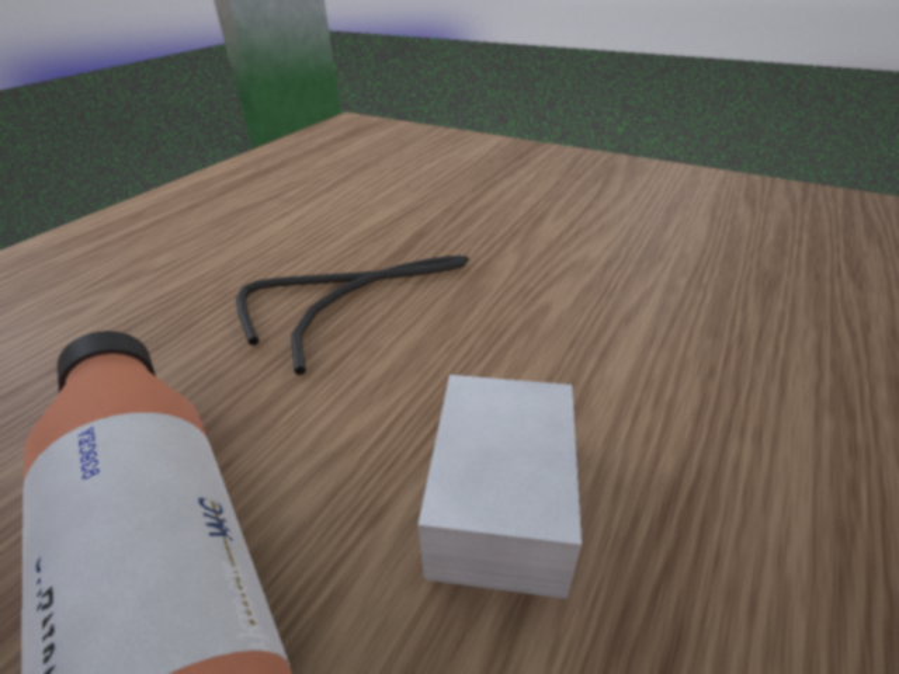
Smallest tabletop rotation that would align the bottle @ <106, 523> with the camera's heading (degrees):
32
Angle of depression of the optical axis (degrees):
39
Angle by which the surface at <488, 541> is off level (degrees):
90
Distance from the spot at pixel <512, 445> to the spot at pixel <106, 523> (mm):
105
